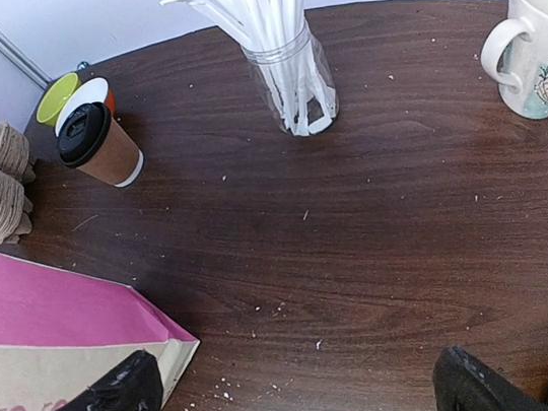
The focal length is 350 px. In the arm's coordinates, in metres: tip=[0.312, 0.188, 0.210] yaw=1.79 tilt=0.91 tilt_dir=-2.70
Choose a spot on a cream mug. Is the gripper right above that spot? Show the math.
Cream mug: at (545, 40)
Where the gripper would land: (363, 357)
Offset right in the image ≈ 0.192 m
Offset up in the image ≈ 0.208 m
Image right, in the arm's axes = (cos(yaw), sin(yaw)) = (cos(1.79), sin(1.79)) = (-0.217, 0.976)
Image up, in the arm's axes = (-sin(yaw), cos(yaw)) = (-0.976, -0.217)
Move = offset right * image right + offset up * image up = 0.192 * (-0.217, 0.976) + 0.208 * (-0.976, -0.217) = (-0.245, 0.142) m
New position = tip + move = (0.312, 0.188) + (-0.245, 0.142) = (0.067, 0.330) m
Length of the move = sqrt((-0.245)^2 + 0.142^2) = 0.283 m
Lined up (within 0.02 m)? 0.283 >= 0.02, so no
